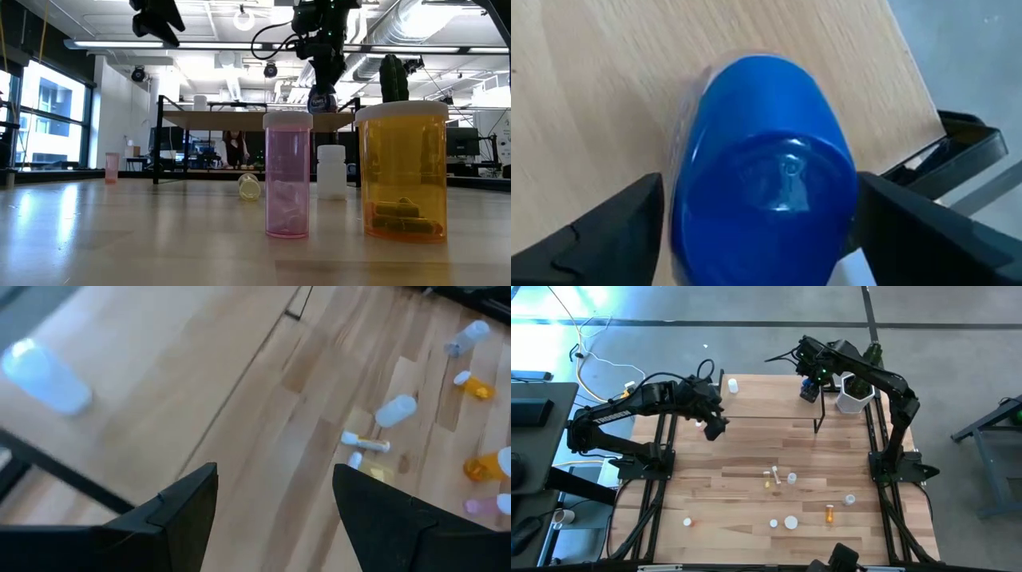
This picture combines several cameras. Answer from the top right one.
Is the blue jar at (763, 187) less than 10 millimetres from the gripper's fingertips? No.
